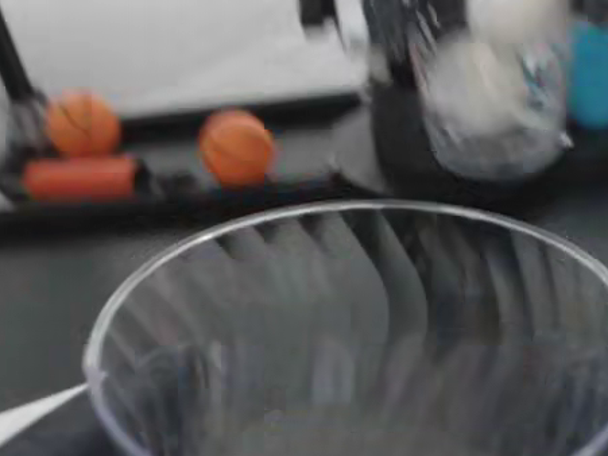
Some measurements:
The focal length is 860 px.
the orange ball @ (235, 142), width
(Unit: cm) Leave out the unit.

6.5

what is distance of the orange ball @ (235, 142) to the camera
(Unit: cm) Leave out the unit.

73.1

